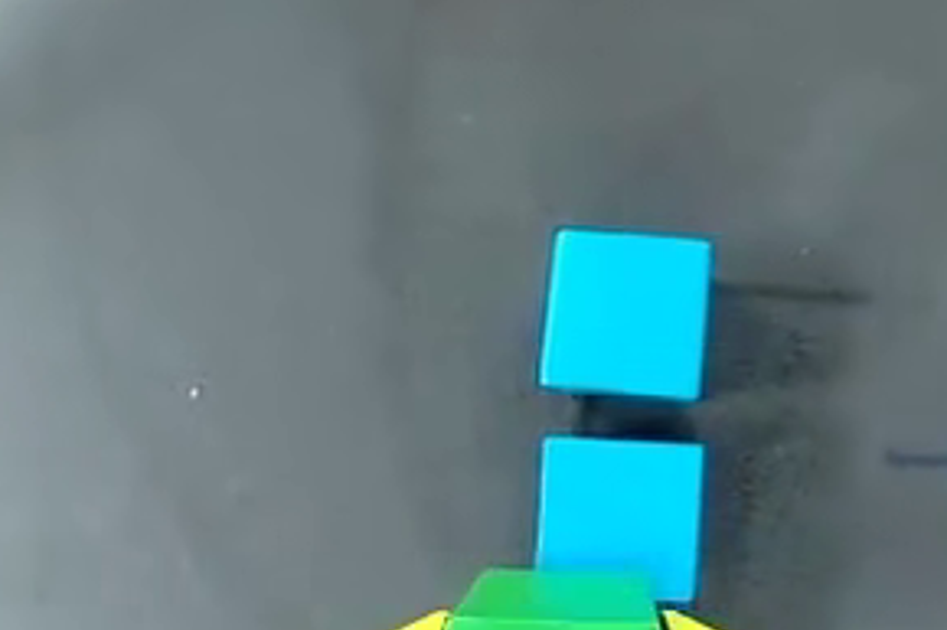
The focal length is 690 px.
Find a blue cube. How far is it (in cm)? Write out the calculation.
Location: (628, 311)
Endpoints: (620, 393), (632, 233)
Size in pixels = √((632 − 620)² + (393 − 233)²) = 160 px
Physical size ≈ 3.0 cm
Distance from the camera = focal length × physical size / size in pixels = 690 × 3.0 / 160 = 12.9 cm
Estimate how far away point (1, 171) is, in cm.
19.5
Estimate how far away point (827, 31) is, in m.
0.158
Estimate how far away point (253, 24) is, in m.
0.181
